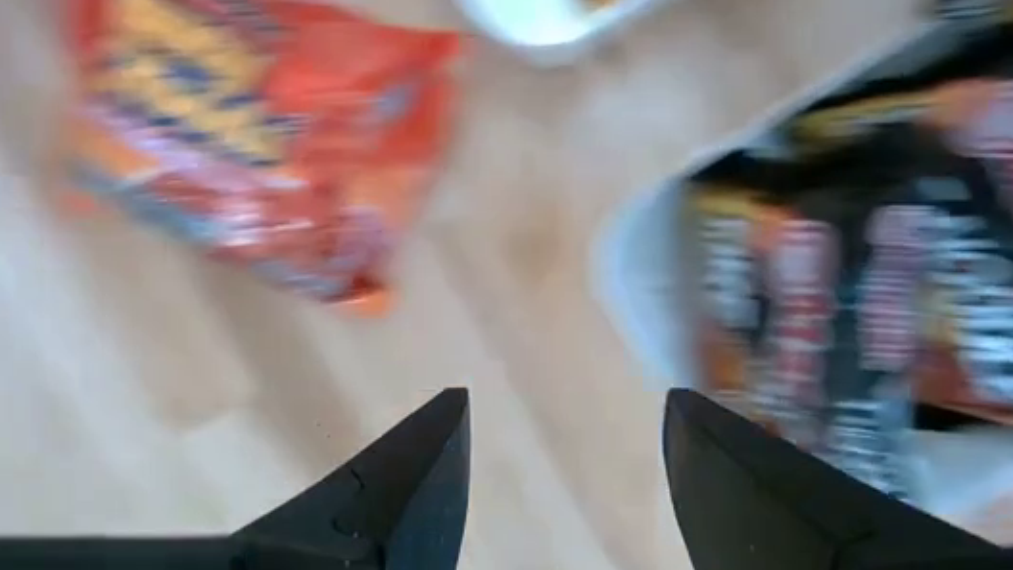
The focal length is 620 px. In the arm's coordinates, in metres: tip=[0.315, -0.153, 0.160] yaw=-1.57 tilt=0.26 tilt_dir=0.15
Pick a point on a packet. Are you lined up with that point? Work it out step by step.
Packet: at (259, 118)
Where the gripper would land: (553, 312)
Offset right in the image ~ -0.106 m
Offset up in the image ~ 0.074 m
Image right, in the arm's axes = (cos(yaw), sin(yaw)) = (cos(-1.57), sin(-1.57)) = (0.001, -1.000)
Image up, in the arm's axes = (-sin(yaw), cos(yaw)) = (1.000, 0.001)
Move = offset right * image right + offset up * image up = -0.106 * (0.001, -1.000) + 0.074 * (1.000, 0.001) = (0.074, 0.106) m
Target = tip + move = (0.315, -0.153) + (0.074, 0.106) = (0.389, -0.047) m
Distance to move = sqrt(0.074**2 + 0.106**2) = 0.129 m
Lined up (within 0.02 m)? 0.129 >= 0.02, so no
